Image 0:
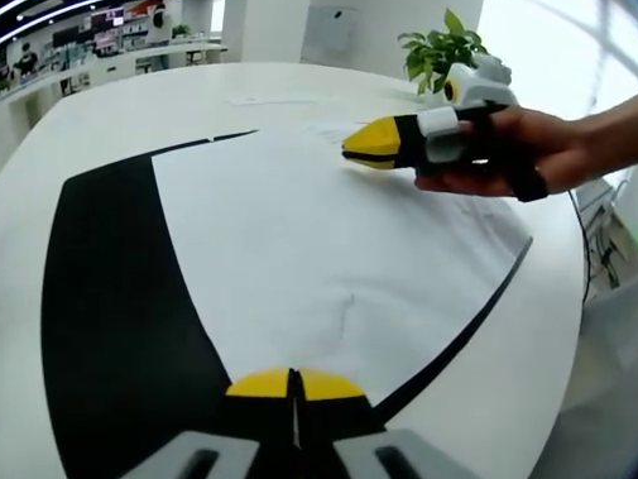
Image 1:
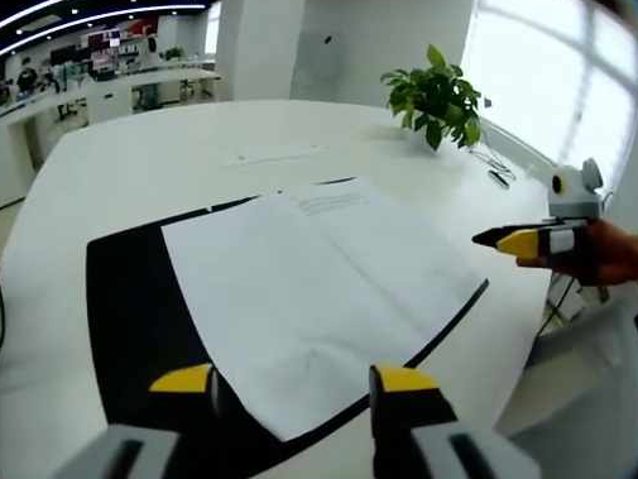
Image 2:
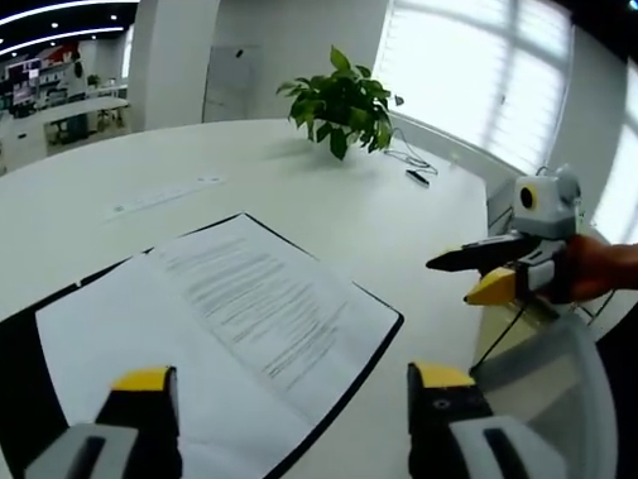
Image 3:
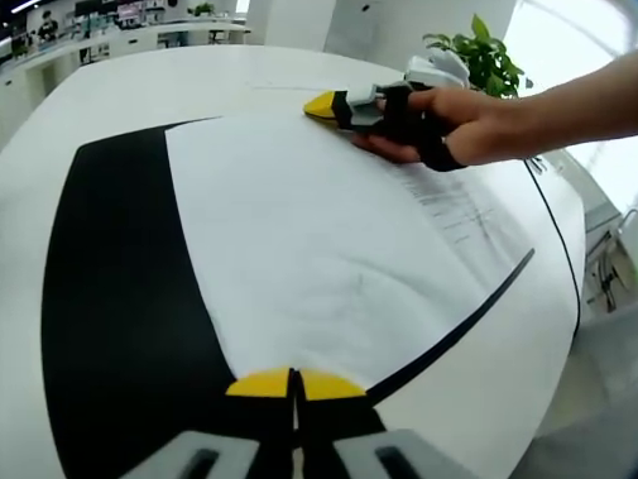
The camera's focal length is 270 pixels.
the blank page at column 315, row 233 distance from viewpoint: 18.3 cm.
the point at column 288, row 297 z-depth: 14.6 cm.
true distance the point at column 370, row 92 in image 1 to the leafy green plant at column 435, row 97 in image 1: 223.7 cm.
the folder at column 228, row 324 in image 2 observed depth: 25.9 cm.
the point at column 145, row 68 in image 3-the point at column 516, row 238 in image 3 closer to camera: The point at column 516, row 238 in image 3.
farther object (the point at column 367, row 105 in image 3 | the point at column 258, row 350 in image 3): The point at column 367, row 105 in image 3.
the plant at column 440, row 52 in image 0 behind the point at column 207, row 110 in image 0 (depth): 21.7 cm.
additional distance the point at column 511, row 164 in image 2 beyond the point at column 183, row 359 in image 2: 160.6 cm.
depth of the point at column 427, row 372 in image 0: 13.3 cm.
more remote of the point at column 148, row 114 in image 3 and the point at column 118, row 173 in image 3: The point at column 148, row 114 in image 3.
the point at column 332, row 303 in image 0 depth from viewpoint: 15.1 cm.
